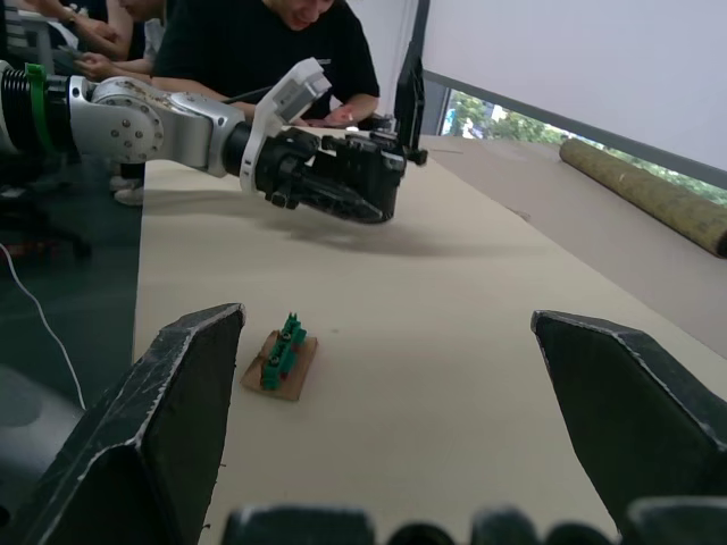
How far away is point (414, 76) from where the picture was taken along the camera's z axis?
346mm

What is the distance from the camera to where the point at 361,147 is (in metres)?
0.35

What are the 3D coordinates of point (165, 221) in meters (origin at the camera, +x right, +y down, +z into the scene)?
(-0.163, -0.042, 0.363)

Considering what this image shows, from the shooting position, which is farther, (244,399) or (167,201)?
(167,201)

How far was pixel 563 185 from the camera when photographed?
2.114ft

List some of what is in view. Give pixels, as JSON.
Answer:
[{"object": "person", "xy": [273, 44]}]

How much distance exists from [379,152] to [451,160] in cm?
35.8

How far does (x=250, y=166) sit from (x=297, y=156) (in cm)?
3.8

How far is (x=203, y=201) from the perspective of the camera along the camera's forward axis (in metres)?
0.41

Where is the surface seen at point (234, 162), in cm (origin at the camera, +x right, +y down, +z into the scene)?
(-10.7, -9.0, 36.4)

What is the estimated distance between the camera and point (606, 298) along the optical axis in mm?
350

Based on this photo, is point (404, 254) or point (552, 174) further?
point (552, 174)

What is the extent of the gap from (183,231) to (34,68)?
153 millimetres

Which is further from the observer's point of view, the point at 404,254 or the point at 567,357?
the point at 404,254

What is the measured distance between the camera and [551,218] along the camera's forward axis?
50.3 cm

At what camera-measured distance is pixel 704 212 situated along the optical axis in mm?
479

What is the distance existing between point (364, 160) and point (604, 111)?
73.7 cm

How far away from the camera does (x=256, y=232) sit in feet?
1.22
